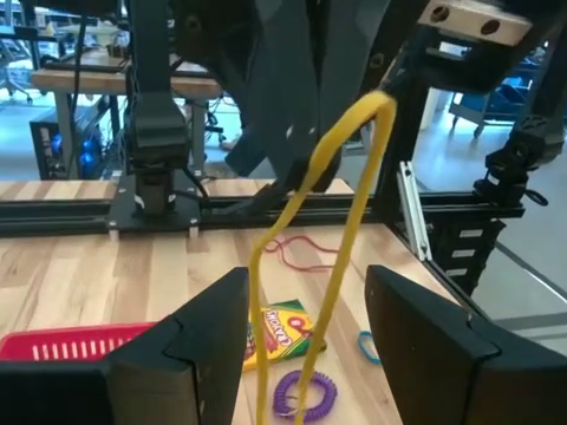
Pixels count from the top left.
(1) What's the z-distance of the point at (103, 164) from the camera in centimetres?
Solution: 233.5 centimeters
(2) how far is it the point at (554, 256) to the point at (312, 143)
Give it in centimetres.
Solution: 273.6 centimeters
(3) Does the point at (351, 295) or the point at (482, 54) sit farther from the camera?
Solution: the point at (351, 295)
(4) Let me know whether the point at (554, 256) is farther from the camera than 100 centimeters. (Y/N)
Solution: Y
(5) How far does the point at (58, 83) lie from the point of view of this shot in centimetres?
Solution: 159.2 centimeters
